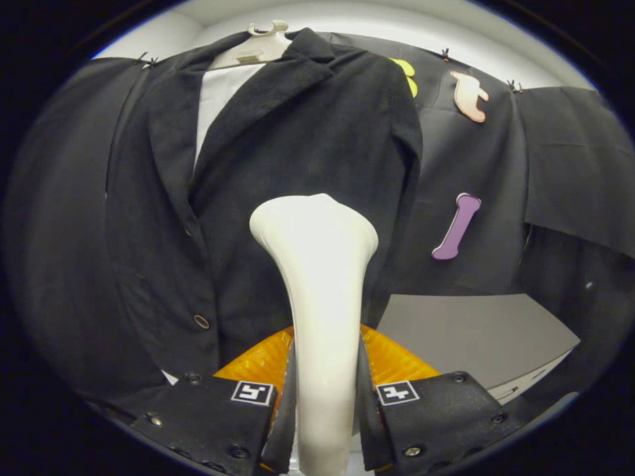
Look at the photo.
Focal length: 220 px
(1) From where this photo was taken, how far away is the grey tabletop located at (475, 332)?
Solution: 316 mm
(2) What's the depth of the dark jacket located at (297, 147) in this frame?
Solution: 194 mm
(3) From where this photo was taken, how far away is the white garment steamer located at (318, 277)?
Solution: 121 mm
(4) How far back from the lens is the surface at (217, 284)?
Solution: 210 mm
(5) Please report the distance between the lens and the surface at (335, 192).
Solution: 201 mm
(6) dist the dark jacket located at (297, 147) to the white garment steamer located at (318, 277)?
Solution: 143 mm
